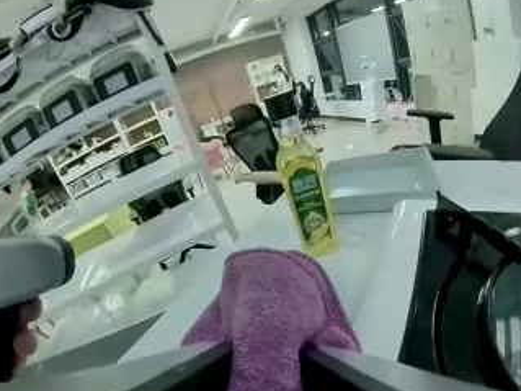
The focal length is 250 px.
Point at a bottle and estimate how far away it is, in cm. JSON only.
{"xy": [311, 200], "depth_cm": 28.4}
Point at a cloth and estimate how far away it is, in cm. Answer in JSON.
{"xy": [262, 380], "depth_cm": 7.9}
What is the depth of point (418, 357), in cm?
10.9
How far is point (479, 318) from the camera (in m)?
0.109
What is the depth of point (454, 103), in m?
2.289
